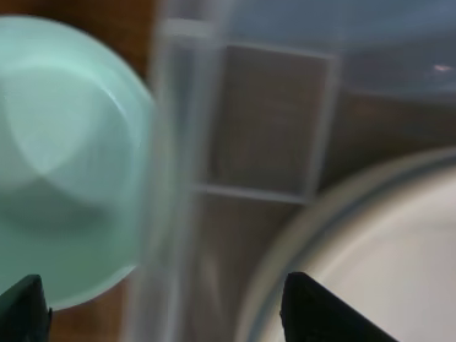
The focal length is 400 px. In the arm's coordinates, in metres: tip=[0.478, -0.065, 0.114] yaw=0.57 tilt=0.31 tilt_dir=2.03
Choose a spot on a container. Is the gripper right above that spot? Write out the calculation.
Container: at (357, 47)
Going straight down, the gripper lands at: (159, 185)
Gap right in the image ~ 0.100 m
Gap up in the image ~ 0.073 m
Image right, in the arm's axes = (cos(yaw), sin(yaw)) = (cos(0.57), sin(0.57)) = (0.842, 0.540)
Image up, in the arm's axes = (-sin(yaw), cos(yaw)) = (-0.540, 0.842)
Move = gap right * image right + gap up * image up = 0.100 * (0.842, 0.540) + 0.073 * (-0.540, 0.842) = (0.045, 0.115) m
Target = tip + move = (0.478, -0.065) + (0.045, 0.115) = (0.523, 0.050) m
Distance to move = sqrt(0.045**2 + 0.115**2) = 0.123 m
Lined up (within 0.02 m)? 0.123 >= 0.02, so no
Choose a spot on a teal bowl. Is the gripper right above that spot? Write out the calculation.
Teal bowl: at (5, 142)
Going straight down, the gripper lands at: (159, 185)
Gap right in the image ~ -0.079 m
Gap up in the image ~ 0.022 m
Image right, in the arm's axes = (cos(yaw), sin(yaw)) = (cos(0.57), sin(0.57)) = (0.842, 0.540)
Image up, in the arm's axes = (-sin(yaw), cos(yaw)) = (-0.540, 0.842)
Move = gap right * image right + gap up * image up = -0.079 * (0.842, 0.540) + 0.022 * (-0.540, 0.842) = (-0.078, -0.024) m
Target = tip + move = (0.478, -0.065) + (-0.078, -0.024) = (0.400, -0.089) m
Distance to move = sqrt((-0.078)**2 + (-0.024)**2) = 0.082 m
Lined up (within 0.02 m)? 0.082 >= 0.02, so no
